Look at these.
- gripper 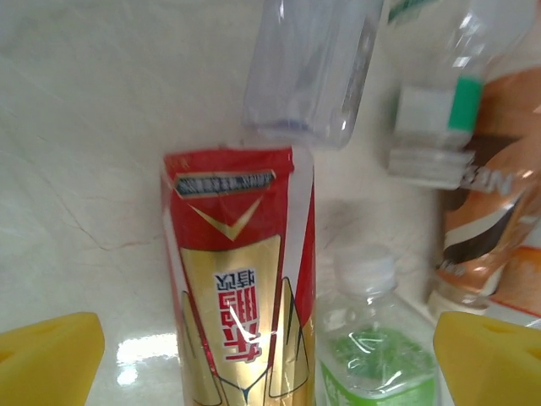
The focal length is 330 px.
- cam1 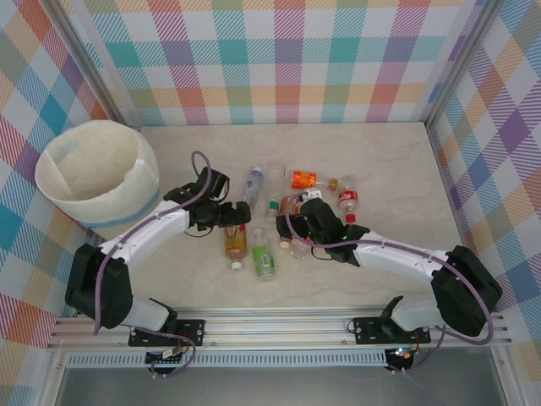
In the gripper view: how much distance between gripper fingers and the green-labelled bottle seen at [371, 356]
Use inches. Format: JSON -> {"value_in": 4.4}
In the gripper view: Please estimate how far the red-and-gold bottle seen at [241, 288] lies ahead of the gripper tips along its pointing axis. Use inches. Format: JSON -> {"value_in": 1.1}
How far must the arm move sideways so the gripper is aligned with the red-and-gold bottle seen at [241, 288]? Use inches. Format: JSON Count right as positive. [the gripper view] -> {"right_in": -0.4}
